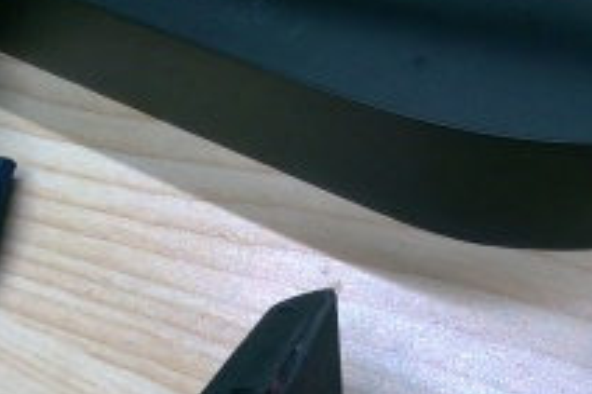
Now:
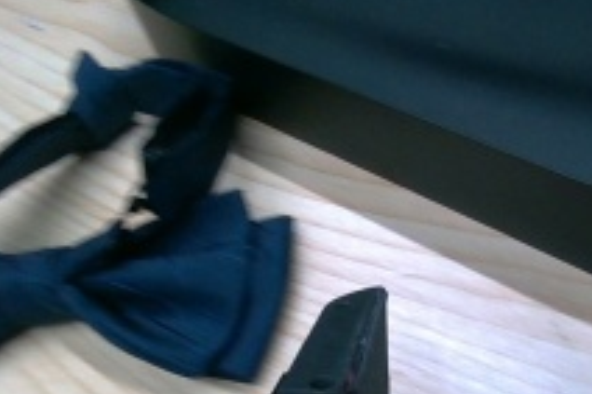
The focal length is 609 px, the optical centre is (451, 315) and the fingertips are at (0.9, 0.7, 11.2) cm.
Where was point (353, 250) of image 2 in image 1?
[91, 197]
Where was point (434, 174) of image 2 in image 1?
[203, 106]
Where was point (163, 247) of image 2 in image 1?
out of view
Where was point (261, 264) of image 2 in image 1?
out of view
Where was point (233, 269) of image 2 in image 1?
out of view
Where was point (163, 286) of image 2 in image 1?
out of view
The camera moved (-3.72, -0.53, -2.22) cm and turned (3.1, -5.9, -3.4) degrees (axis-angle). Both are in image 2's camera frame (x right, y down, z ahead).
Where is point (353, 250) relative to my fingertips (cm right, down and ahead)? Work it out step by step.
In image 1: (91, 197)
Lens distortion: small
With the camera's turn undone = (91, 197) rotated by (-3.1, 5.9, 3.4) degrees = (180, 218)
Disparity in x = 180 - 353 = -173 px
Pixels from centre = 180 - 451 = -271 px
Depth = (focal length * move right - pixels from centre * move ahead) / disparity = (609 * (-3.72) - (-271) * (-2.22)) / (-173) = (-2265.48 - 601.62) / (-173) = -2867.1 / (-173) = 16.6 cm
Right of the camera = (x - centre x) * depth / focal length = (353 - 451) * 16.6 / 609 = -2.7 cm
Down from the camera = (y - centre y) * depth / focal length = (250 - 315) * 16.6 / 609 = -1.8 cm
From the fingertips = (right, down, depth) - fingertips = (-2.7, -1.8, 16.6) - (0.9, 0.7, 11.2) = (-3.6, -2.5, 5.4) cm
Would closing now pinch that exact spot? no
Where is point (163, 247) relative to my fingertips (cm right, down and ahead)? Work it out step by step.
In image 1: out of view, so can't triangulate
Depth by eye: about 15.3 cm
Right of the camera = (x - centre x) * depth / focal length = (163 - 451) * 15.3 / 609 = -7.2 cm
Down from the camera = (y - centre y) * depth / focal length = (247 - 315) * 15.3 / 609 = -1.7 cm
From the fingertips = (right, down, depth) - fingertips = (-7.2, -1.7, 15.3) - (0.9, 0.7, 11.2) = (-8.1, -2.4, 4.1) cm
Would closing now pinch that exact spot? no
